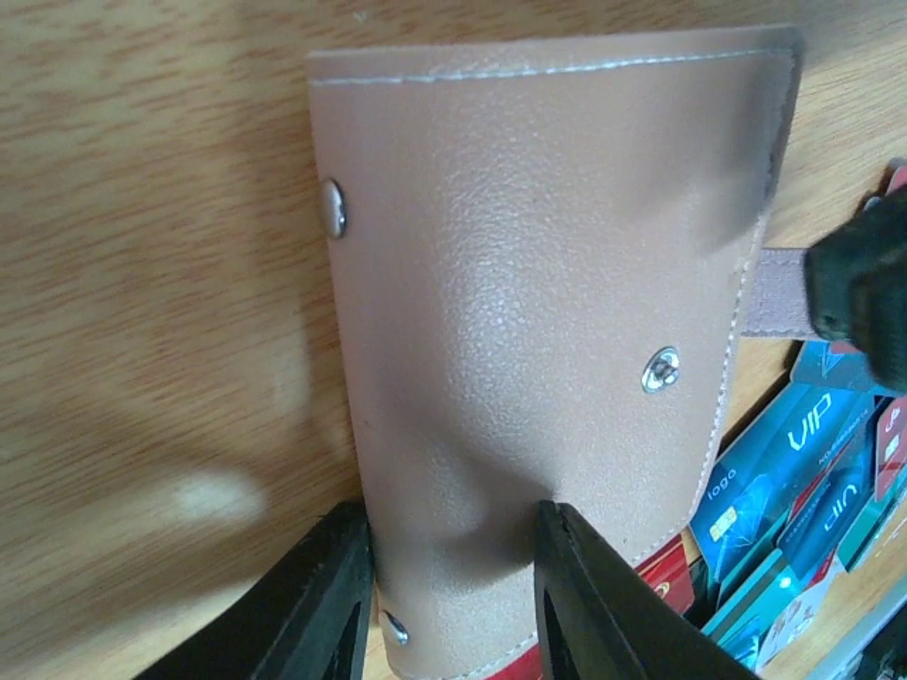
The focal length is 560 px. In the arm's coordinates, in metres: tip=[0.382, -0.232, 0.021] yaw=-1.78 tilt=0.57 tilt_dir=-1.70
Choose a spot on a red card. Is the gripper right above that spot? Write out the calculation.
Red card: pixel (893, 424)
Going straight down, the gripper lands at: (452, 532)
Error right in the picture ≈ 0.199 m
Error up in the picture ≈ -0.045 m, ignoring height (the point only appears above the landing spot because of the viewpoint)
Picture right, in the arm's axes = (cos(yaw), sin(yaw)) = (cos(-1.78), sin(-1.78)) = (-0.208, -0.978)
Picture up, in the arm's axes = (-sin(yaw), cos(yaw)) = (0.978, -0.208)
Move = error right × picture right + error up × picture up = 0.199 × (-0.208, -0.978) + (-0.045) × (0.978, -0.208) = (-0.085, -0.185) m
Goal = tip + move = (0.382, -0.232) + (-0.085, -0.185) = (0.297, -0.417) m
Length of the move = √((-0.085)² + (-0.185)²) = 0.204 m
Lined up (within 0.02 m)? 0.204 ≥ 0.02, so no
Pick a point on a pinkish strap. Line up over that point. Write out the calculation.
Pinkish strap: pixel (780, 315)
Going straight down, the gripper lands at: (452, 532)
Error right in the picture ≈ 0.066 m
Error up in the picture ≈ 0.031 m
Picture right, in the arm's axes = (cos(yaw), sin(yaw)) = (cos(-1.78), sin(-1.78)) = (-0.208, -0.978)
Picture up, in the arm's axes = (-sin(yaw), cos(yaw)) = (0.978, -0.208)
Move = error right × picture right + error up × picture up = 0.066 × (-0.208, -0.978) + 0.031 × (0.978, -0.208) = (0.017, -0.071) m
Goal = tip + move = (0.382, -0.232) + (0.017, -0.071) = (0.399, -0.303) m
Length of the move = √(0.017² + (-0.071)²) = 0.073 m
Lined up before moving (within 0.02 m)? 0.073 ≥ 0.02, so no
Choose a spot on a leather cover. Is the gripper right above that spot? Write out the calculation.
Leather cover: pixel (559, 199)
Going straight down, the gripper lands at: (452, 532)
Error right in the picture ≈ 0.007 m
Error up in the picture ≈ 0.058 m
Picture right, in the arm's axes = (cos(yaw), sin(yaw)) = (cos(-1.78), sin(-1.78)) = (-0.208, -0.978)
Picture up, in the arm's axes = (-sin(yaw), cos(yaw)) = (0.978, -0.208)
Move = error right × picture right + error up × picture up = 0.007 × (-0.208, -0.978) + 0.058 × (0.978, -0.208) = (0.055, -0.019) m
Goal = tip + move = (0.382, -0.232) + (0.055, -0.019) = (0.437, -0.251) m
Length of the move = √(0.055² + (-0.019)²) = 0.058 m
Lined up (within 0.02 m)? 0.058 ≥ 0.02, so no
